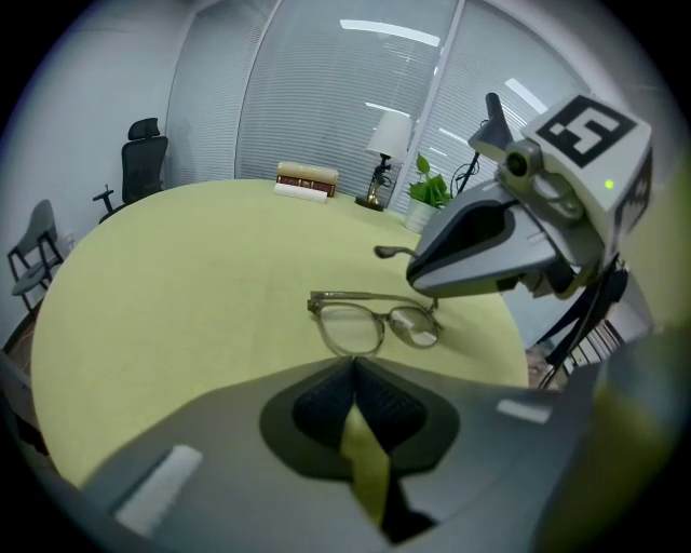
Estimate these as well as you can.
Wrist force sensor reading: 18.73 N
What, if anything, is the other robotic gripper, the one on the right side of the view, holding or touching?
It appears to be holding one temple arm of the eyeglasses by its end.
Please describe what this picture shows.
A wide-angle view from a robot's gripper shows a second gripper at the right beside a pair of eyeglasses over a round yellow-green table, with books, a white-shaded lamp and a potted plant near its far edge and office chairs in the background.
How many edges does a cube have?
Twelve edges
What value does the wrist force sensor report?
The wrist force sensor reports 18.73 N.
Looking from the camera, how much further away is pixel [380, 327] than pixel [279, 363] (mm)? Reply in plain English.
From the camera, pixel [380, 327] is more distant than pixel [279, 363] by 49 millimeters.
In this picture, how far from the camera is the small lamp at [383, 150] (mm)? Reply in plain English.
The picture puts the small lamp at [383, 150] at a depth of 488 millimeters.
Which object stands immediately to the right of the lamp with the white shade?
A potted green plant
